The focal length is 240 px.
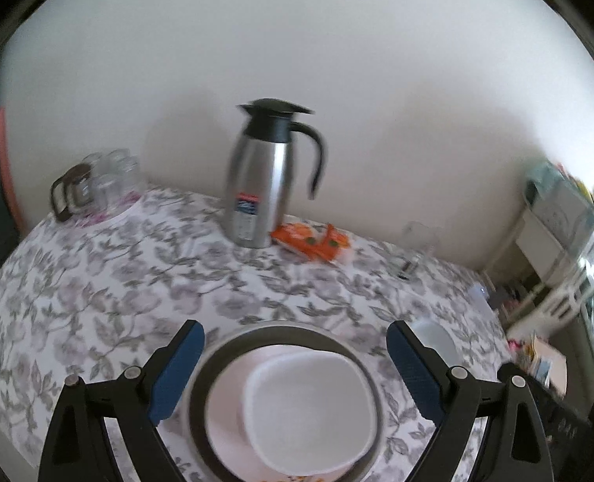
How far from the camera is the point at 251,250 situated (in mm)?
459

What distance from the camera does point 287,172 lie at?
15.83 inches

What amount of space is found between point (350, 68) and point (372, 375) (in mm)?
548

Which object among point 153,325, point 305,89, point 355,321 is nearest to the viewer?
point 153,325

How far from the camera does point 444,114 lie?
1.390ft

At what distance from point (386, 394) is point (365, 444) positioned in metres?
0.18

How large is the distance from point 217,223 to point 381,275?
0.37m

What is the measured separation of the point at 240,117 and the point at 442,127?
1.522 ft

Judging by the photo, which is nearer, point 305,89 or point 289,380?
point 289,380

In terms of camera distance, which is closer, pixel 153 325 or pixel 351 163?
pixel 153 325

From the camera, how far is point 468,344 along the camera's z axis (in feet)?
1.28

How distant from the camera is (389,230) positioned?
2.024ft

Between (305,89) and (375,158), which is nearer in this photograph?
(305,89)

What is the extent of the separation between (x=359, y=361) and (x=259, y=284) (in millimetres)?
210

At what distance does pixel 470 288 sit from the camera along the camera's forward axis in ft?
1.71

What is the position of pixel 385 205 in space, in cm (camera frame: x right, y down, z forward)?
(22.4, -9.1, 57.7)

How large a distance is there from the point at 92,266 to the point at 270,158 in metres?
0.38

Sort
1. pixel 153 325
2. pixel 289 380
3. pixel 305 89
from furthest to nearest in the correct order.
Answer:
pixel 305 89 > pixel 153 325 > pixel 289 380

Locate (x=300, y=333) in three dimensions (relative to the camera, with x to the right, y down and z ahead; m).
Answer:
(0.005, 0.116, 0.285)

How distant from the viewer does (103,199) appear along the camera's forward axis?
39.3 centimetres

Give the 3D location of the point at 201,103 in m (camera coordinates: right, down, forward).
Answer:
(-0.215, -0.320, 0.454)

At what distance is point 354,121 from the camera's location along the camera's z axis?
466mm

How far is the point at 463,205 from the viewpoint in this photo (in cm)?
54.8
